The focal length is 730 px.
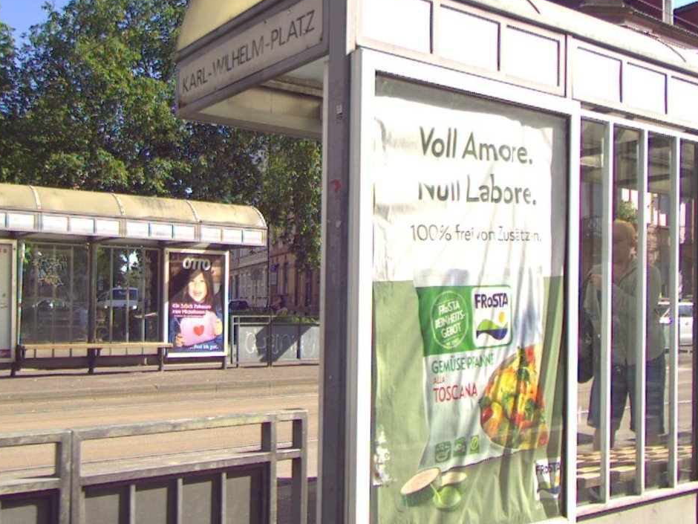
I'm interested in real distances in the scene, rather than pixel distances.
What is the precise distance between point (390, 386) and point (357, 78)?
1087mm

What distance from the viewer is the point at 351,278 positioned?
265 centimetres

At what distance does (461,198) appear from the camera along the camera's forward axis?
10.1 feet

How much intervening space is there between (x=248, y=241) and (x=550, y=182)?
9.24m

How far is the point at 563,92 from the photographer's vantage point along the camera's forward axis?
11.7 feet

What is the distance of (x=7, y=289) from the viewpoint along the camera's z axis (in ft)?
35.4

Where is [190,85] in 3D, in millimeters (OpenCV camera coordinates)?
(-779, -829, 3535)

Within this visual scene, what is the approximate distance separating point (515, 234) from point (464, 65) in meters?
0.72

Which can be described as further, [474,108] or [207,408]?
[207,408]

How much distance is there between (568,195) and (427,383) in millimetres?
1122

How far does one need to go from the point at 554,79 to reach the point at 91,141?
21.9 m

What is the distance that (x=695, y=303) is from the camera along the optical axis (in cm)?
438

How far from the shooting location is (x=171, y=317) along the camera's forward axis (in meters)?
12.6

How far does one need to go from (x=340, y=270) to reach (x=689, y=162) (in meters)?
2.53

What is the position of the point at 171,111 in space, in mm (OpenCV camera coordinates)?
(-922, -753, 3721)

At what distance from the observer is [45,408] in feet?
28.5

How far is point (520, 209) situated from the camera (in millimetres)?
3365

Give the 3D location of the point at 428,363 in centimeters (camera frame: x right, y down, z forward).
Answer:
(30, 38, 293)

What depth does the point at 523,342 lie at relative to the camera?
331cm

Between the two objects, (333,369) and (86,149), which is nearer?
(333,369)

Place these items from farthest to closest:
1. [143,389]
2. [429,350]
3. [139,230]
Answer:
[139,230]
[143,389]
[429,350]

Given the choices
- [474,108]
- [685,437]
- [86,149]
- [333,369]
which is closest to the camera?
[333,369]

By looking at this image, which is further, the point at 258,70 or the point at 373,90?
the point at 258,70
